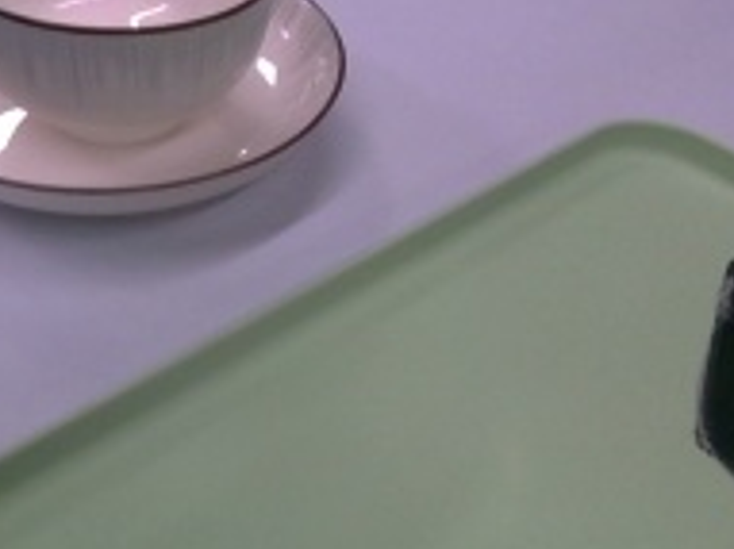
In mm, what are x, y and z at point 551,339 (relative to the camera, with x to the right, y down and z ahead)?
(55, 20, 270)

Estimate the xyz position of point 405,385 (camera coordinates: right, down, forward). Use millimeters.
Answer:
(10, 32, 246)

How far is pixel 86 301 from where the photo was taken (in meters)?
0.25

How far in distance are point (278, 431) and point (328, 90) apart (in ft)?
0.45

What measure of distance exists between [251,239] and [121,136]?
58 millimetres

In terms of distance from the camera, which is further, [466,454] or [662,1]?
[662,1]

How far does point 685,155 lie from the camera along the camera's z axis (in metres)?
0.35

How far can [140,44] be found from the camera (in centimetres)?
23.8

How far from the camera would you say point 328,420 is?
23.3cm

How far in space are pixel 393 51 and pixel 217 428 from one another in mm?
226

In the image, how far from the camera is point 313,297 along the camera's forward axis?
255 millimetres

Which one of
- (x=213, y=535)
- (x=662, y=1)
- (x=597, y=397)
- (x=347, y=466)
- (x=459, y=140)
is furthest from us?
(x=662, y=1)

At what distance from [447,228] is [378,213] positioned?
29mm

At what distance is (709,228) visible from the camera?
323mm

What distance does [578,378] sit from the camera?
0.855 feet

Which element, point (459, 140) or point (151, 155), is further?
point (459, 140)

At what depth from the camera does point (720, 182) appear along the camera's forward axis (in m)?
0.34

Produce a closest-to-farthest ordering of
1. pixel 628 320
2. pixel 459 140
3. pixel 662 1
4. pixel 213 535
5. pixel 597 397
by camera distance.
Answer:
pixel 213 535
pixel 597 397
pixel 628 320
pixel 459 140
pixel 662 1

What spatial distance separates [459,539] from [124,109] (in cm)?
16.0

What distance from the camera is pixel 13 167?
283 mm

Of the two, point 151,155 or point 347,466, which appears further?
point 151,155

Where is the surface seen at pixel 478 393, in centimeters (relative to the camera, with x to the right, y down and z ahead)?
(3.1, 3.4, 25.0)

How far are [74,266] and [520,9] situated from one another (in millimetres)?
279
